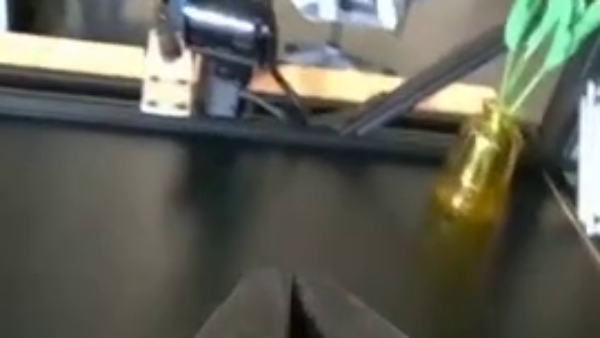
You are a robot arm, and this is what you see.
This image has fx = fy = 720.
At which pixel can you see the yellow vase, and how far away, in cm?
[476, 163], 69.0 centimetres
Camera-to-spot at [367, 174] range, in cm?
Roughly 73.9 centimetres
